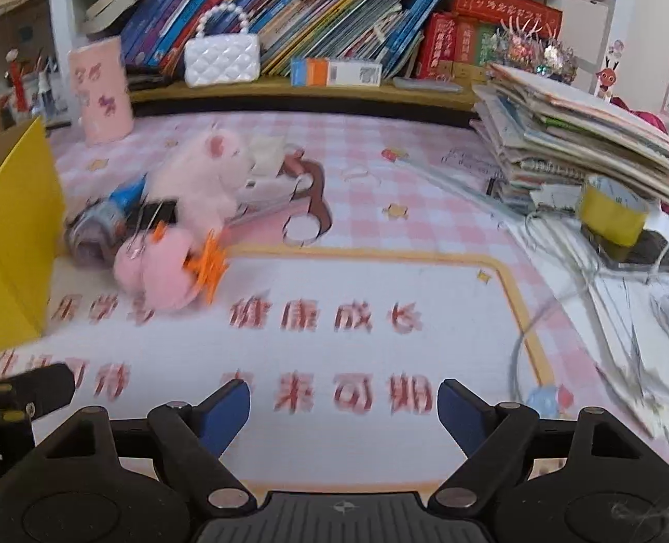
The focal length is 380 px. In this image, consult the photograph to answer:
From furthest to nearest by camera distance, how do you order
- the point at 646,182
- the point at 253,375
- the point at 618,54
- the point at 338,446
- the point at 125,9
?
the point at 125,9 → the point at 618,54 → the point at 646,182 → the point at 253,375 → the point at 338,446

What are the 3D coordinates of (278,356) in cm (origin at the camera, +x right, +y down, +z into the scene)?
(-3.7, 5.5, 24.8)

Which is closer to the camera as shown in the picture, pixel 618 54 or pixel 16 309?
pixel 16 309

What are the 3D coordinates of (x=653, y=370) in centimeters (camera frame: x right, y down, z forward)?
(25.4, 7.5, 22.3)

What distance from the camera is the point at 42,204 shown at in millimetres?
293

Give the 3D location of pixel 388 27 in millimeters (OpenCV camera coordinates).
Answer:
(90, -420, 565)

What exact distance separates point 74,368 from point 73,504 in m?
0.234

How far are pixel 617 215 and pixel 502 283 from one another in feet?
0.567

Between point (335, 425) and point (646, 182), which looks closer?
point (335, 425)

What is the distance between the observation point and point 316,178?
1.397ft

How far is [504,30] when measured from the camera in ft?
1.700

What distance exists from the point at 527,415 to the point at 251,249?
27.7 centimetres

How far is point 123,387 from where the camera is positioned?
0.721 ft

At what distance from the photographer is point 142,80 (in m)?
0.581

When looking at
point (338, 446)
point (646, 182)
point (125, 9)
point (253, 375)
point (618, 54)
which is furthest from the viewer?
point (125, 9)

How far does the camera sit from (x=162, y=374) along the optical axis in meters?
0.231

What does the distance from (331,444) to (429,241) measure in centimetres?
21.0

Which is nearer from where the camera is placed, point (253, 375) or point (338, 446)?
point (338, 446)

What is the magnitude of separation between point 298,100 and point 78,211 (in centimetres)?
38.7

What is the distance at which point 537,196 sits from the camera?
1.352 ft

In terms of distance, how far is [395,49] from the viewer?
59.0cm

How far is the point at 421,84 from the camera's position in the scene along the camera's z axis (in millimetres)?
598

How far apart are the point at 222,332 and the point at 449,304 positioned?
0.560ft
